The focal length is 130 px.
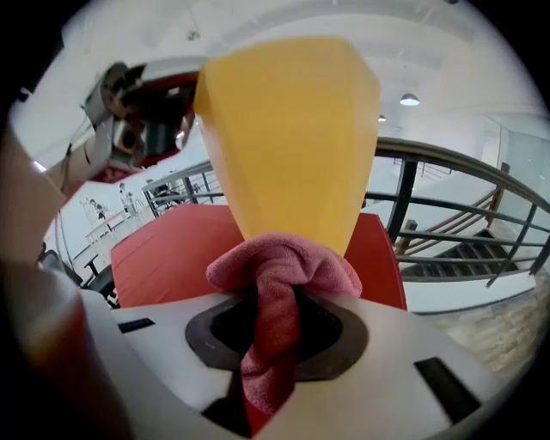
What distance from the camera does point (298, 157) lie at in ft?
0.214

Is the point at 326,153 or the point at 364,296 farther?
the point at 364,296

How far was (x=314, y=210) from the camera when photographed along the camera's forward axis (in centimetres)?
8.1

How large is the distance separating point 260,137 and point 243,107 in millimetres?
20

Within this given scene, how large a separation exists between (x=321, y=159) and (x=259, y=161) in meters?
0.035

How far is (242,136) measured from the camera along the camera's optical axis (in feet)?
0.202

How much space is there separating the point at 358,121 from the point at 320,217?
63mm

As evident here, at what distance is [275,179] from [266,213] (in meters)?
0.023

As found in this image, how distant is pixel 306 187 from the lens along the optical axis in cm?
7.4

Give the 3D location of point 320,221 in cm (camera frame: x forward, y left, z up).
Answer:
(8.6, -2.9, 0.0)

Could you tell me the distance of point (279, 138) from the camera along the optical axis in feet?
0.200

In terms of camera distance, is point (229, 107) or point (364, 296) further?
point (364, 296)

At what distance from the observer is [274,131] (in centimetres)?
6.0

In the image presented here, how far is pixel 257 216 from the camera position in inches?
3.42

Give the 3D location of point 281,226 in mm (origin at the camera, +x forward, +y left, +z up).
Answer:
(88, -3, -4)

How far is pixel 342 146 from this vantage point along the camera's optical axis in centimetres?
6.1

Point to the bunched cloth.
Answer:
(279, 276)
